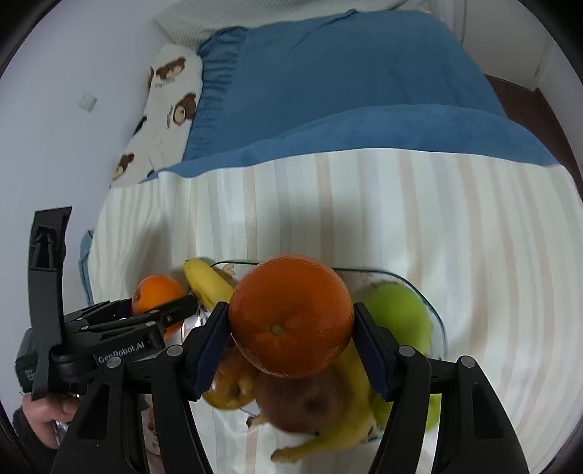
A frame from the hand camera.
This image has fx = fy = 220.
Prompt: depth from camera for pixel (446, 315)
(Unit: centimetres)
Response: Approx. 15.2 cm.

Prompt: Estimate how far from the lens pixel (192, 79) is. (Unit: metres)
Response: Approx. 0.751 m.

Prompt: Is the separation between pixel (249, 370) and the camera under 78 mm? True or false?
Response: False.

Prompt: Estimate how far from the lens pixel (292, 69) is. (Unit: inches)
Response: Approx. 25.5 in.

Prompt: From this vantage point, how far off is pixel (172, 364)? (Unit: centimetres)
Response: Approx. 6.3 cm.

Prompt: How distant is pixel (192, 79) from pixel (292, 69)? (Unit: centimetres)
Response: Approx. 49.3 cm.

